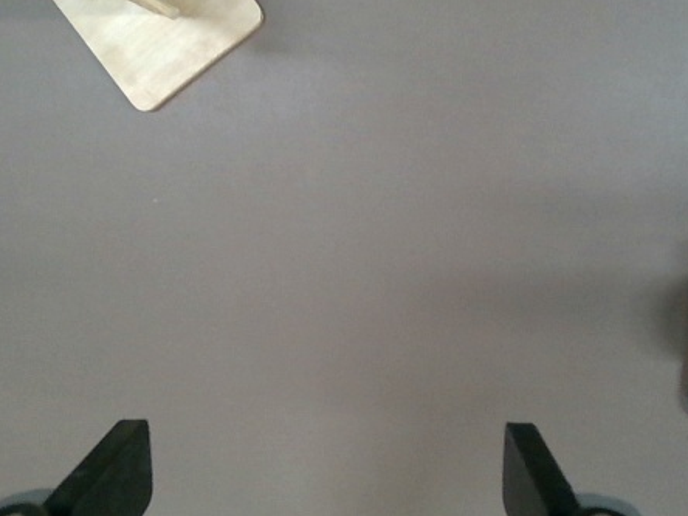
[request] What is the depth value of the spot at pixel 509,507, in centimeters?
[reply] Approx. 14.7 cm.
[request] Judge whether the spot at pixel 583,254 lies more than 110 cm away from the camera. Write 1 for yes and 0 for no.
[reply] 0
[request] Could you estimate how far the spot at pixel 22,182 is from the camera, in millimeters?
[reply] Approx. 636 mm.
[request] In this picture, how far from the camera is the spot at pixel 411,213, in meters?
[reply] Approx. 0.613 m.
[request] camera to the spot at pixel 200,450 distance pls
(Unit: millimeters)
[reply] Approx. 684 mm.
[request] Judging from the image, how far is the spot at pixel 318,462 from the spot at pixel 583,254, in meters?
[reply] Approx. 0.364 m.
